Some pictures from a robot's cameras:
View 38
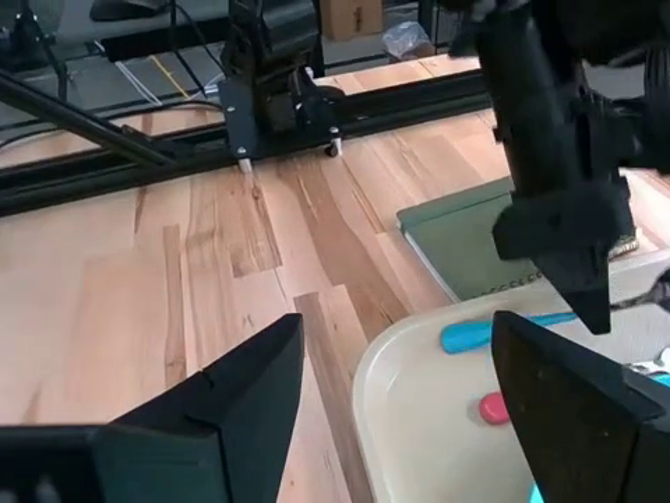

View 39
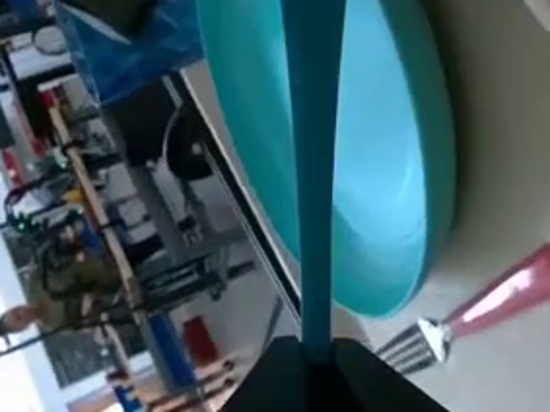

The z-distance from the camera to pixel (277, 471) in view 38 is 0.084 m.
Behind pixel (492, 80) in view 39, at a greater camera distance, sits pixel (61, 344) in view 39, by 3.386 m.
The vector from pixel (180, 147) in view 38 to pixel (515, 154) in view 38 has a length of 0.397 m.
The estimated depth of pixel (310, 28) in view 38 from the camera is 0.433 m.
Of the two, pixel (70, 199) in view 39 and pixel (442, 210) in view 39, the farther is pixel (70, 199) in view 39.
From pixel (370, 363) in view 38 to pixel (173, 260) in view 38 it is 0.220 m.
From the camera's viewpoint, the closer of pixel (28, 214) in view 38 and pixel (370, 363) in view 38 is pixel (370, 363) in view 38.
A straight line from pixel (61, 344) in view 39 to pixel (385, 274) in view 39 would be 3.624 m long.
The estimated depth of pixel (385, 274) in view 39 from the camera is 0.350 m.
